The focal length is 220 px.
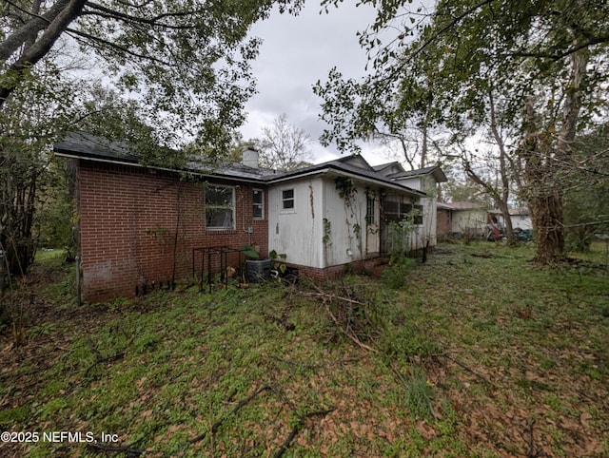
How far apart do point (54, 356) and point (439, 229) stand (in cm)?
2316

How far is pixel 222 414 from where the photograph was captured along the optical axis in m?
2.10

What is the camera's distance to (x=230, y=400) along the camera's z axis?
2264 millimetres

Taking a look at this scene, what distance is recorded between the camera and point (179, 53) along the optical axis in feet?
18.0

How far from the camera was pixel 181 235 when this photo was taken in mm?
5801

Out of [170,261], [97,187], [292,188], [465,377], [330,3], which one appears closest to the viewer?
[465,377]

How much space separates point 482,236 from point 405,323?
18.0 m

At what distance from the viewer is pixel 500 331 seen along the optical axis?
3.55 m

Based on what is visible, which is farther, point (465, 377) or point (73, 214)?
point (73, 214)

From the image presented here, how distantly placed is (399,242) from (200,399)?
20.2ft

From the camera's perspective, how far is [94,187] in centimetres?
461

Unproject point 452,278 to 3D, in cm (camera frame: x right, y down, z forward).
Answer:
(434, 146, 651)

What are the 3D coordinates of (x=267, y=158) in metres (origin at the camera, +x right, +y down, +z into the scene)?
(-3.41, -6.61, 20.69)

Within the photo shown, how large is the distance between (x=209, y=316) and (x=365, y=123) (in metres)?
4.54

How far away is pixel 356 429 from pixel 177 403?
1767 mm

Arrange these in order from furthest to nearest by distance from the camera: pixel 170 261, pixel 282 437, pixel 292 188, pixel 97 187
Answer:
pixel 292 188
pixel 170 261
pixel 97 187
pixel 282 437

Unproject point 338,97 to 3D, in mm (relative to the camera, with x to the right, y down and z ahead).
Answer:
(595, -2323, 3912)

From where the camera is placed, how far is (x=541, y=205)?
7.71m

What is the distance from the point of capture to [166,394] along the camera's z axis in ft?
7.72

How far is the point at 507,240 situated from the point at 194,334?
17.9m

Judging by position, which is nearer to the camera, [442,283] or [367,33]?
[367,33]

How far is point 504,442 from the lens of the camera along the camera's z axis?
5.96 feet

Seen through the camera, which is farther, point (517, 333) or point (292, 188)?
point (292, 188)
